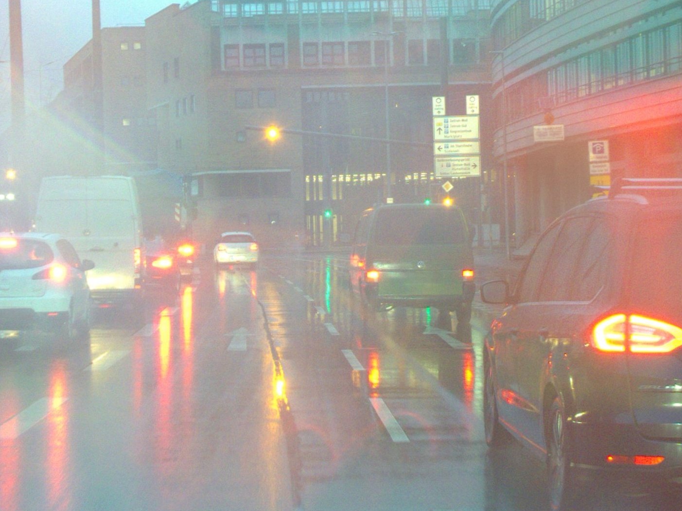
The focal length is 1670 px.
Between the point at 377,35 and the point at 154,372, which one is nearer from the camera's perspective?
the point at 154,372

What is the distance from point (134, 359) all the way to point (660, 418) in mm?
22132

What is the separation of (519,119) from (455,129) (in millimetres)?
3045

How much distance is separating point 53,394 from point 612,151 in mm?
27589

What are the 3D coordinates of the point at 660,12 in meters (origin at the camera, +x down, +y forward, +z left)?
(-5.37, 37.19, -7.10)

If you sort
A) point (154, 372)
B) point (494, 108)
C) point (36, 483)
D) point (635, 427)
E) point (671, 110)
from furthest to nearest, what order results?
point (494, 108) → point (671, 110) → point (154, 372) → point (36, 483) → point (635, 427)

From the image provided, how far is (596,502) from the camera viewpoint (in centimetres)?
751

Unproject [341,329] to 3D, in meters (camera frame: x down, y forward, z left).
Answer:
(3.49, 79.58, -0.03)

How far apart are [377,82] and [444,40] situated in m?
3.67

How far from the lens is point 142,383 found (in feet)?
95.3

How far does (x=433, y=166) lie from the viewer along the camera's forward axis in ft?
261

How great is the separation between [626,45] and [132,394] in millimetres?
14907

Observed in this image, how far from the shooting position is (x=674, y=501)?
24.4 feet

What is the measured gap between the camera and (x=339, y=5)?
7886 cm

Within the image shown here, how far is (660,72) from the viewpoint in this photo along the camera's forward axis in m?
37.4

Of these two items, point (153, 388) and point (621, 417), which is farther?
point (153, 388)

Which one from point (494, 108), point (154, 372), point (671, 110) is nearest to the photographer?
point (154, 372)

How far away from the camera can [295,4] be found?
78838 millimetres

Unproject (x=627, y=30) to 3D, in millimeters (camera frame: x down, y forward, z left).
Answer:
(-5003, 37360, -6392)

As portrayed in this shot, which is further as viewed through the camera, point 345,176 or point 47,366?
point 345,176

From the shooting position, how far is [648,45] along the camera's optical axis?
123 ft

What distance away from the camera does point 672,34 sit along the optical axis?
122 ft

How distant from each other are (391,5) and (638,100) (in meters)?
42.4
